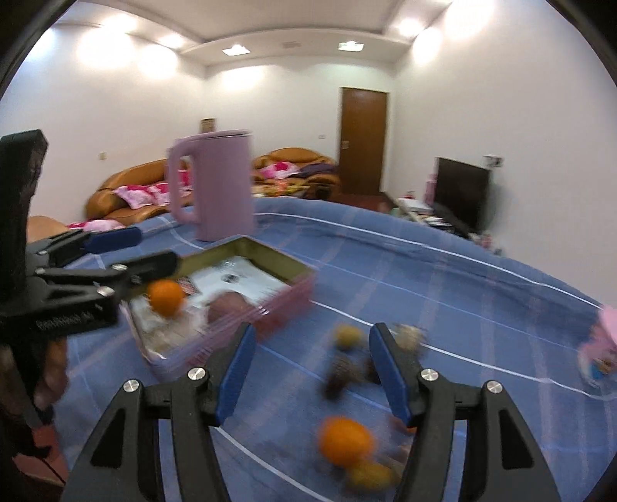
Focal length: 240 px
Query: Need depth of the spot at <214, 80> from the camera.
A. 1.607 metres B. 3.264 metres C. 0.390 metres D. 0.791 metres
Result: B. 3.264 metres
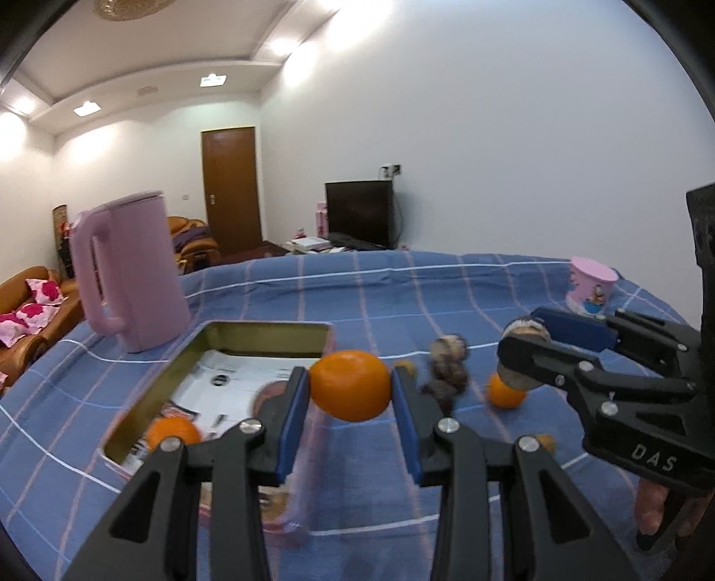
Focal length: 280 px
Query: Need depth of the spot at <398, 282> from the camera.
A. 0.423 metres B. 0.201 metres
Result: A. 0.423 metres
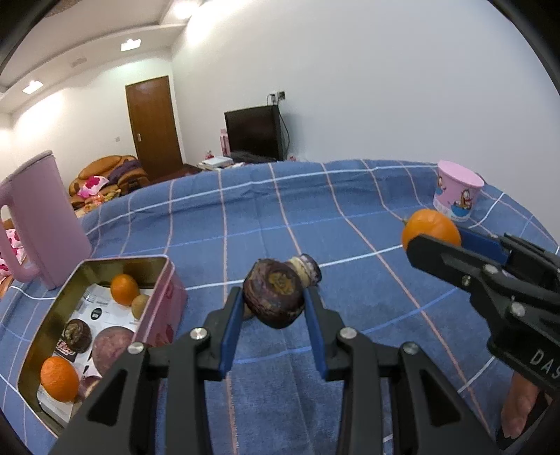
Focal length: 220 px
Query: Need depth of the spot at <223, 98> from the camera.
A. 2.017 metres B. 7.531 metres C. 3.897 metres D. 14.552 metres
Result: A. 2.017 metres
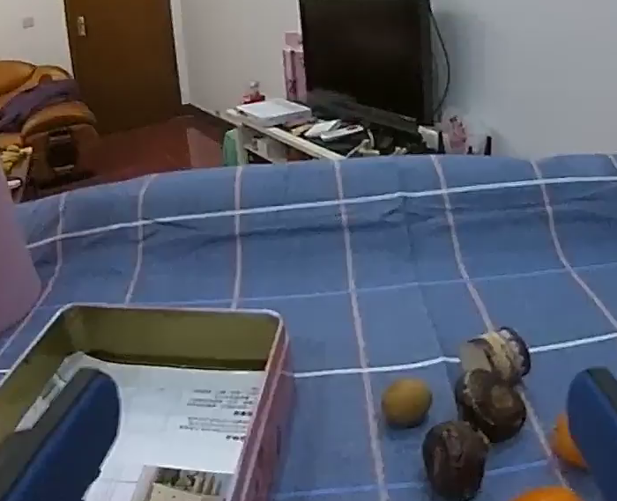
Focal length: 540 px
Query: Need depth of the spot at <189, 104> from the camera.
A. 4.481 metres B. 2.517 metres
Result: A. 4.481 metres
